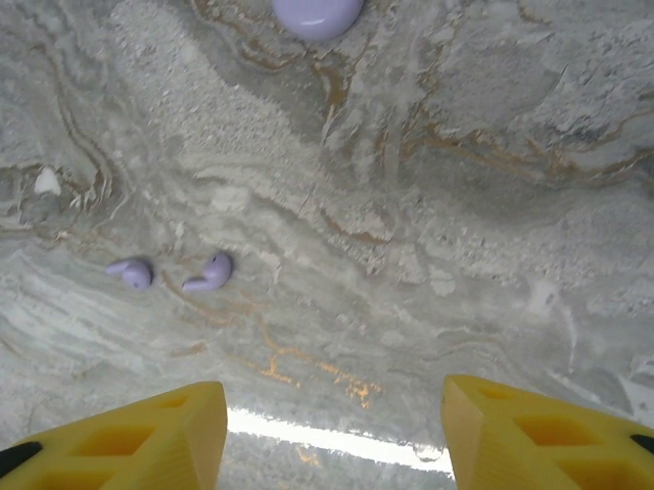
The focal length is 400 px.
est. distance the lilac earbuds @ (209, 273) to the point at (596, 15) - 231 mm
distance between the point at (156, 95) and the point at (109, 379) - 178 mm
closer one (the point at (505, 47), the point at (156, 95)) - The point at (505, 47)
